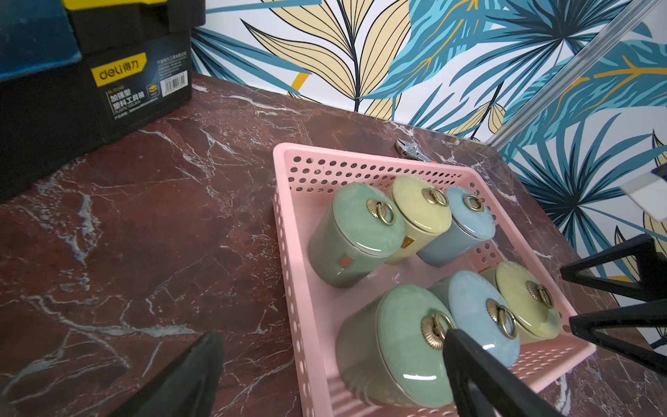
point x=289, y=364 distance from lens = 212 millimeters
straight-line distance point x=86, y=403 to point x=59, y=213 = 150 millimeters
depth of point x=56, y=388 = 154 millimeters
camera-to-point x=193, y=244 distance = 235 millimeters
point x=281, y=147 observed depth = 241 millimeters
sensor-to-point x=129, y=163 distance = 255 millimeters
